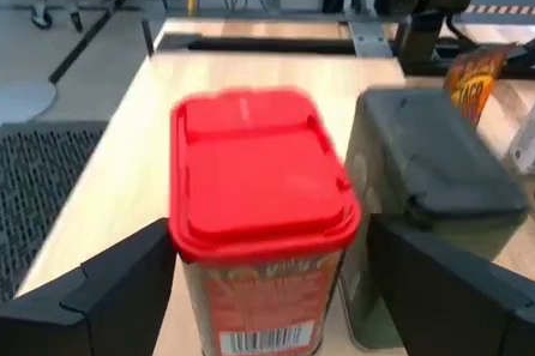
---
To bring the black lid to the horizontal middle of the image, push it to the left.
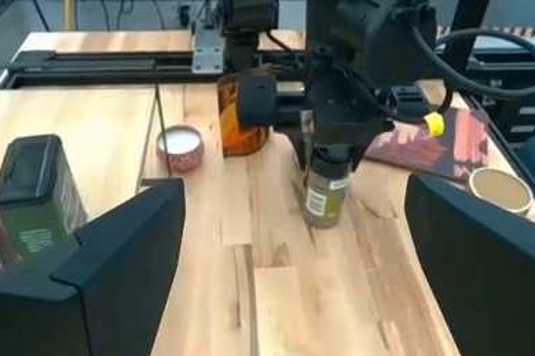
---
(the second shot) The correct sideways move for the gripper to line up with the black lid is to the left.
